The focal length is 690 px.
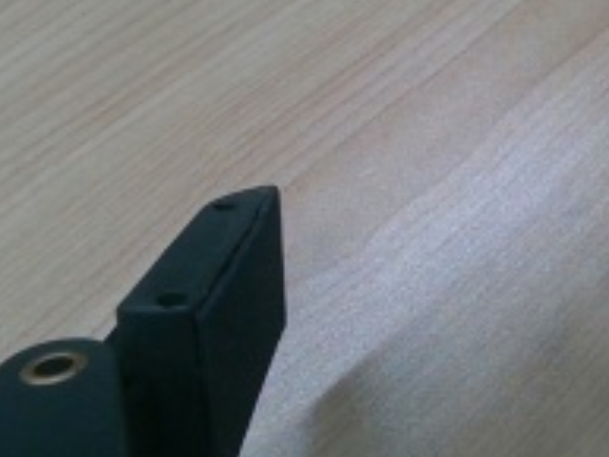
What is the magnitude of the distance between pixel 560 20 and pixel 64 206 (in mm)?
120

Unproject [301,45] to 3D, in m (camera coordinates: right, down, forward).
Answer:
(0.000, -0.045, 0.167)

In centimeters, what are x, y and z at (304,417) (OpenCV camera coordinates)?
(0.1, 3.2, 11.8)

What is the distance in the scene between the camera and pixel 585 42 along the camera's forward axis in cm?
14.9

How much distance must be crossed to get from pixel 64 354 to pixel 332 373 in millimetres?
57

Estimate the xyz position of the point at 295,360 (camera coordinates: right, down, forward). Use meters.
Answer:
(-0.001, 0.023, 0.124)

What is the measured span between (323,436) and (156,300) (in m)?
0.052

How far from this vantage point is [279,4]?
177 millimetres

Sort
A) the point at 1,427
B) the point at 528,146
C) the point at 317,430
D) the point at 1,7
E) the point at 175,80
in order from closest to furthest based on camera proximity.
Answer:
1. the point at 1,427
2. the point at 317,430
3. the point at 528,146
4. the point at 175,80
5. the point at 1,7

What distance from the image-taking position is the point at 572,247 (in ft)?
0.405

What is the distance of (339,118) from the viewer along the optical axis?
15.3cm

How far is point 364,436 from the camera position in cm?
11.4

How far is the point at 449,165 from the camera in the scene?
0.140 m

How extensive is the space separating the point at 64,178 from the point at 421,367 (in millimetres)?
90

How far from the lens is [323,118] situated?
0.153 m

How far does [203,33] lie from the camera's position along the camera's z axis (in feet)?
0.578

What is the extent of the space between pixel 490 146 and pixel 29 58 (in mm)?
119

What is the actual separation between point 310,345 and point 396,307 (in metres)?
0.017

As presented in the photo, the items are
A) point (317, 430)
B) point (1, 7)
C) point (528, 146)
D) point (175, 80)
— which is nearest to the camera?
point (317, 430)

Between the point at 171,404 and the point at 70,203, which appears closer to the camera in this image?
the point at 171,404

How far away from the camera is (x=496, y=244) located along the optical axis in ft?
0.419

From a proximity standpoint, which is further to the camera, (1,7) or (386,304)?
(1,7)

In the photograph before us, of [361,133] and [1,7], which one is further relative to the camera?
[1,7]
